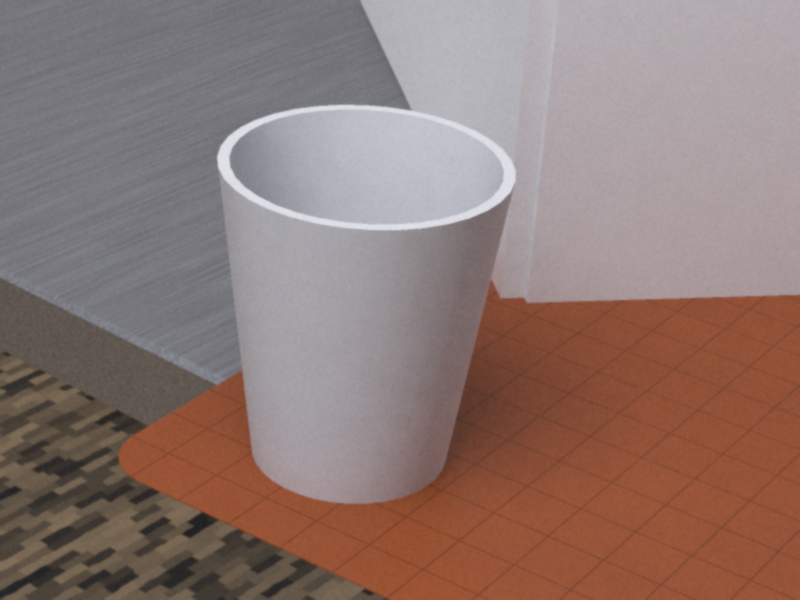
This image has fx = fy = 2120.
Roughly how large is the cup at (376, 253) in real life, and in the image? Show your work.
True span ≈ 10.6 cm
Edges: (359, 105), (405, 495)
Apparent span = √((405 − 359)² + (495 − 105)²) = 393 px
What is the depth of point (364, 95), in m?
0.81
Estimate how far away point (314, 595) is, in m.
2.01
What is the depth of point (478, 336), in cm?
64.4
